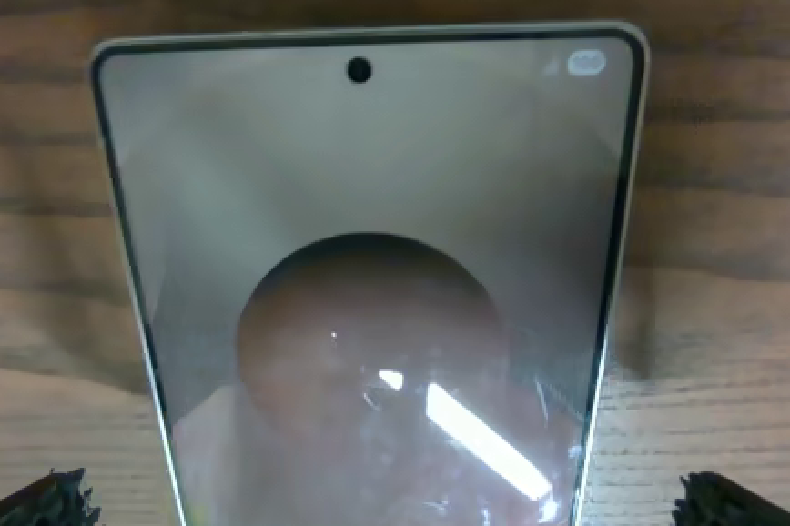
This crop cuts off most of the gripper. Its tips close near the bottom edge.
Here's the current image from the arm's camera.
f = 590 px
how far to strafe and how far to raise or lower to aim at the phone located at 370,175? Move 0.001 metres to the right and 0.051 metres up.
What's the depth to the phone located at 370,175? 0.085 metres.
